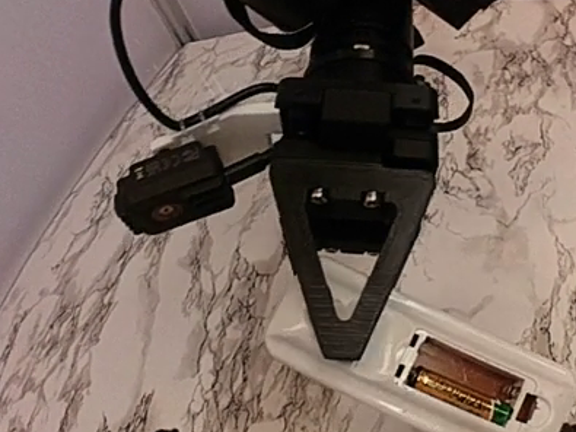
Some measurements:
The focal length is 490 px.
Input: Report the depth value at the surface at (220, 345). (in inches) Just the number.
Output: 15.4
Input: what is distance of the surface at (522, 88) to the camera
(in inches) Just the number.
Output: 16.9
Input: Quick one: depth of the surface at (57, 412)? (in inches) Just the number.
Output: 16.5
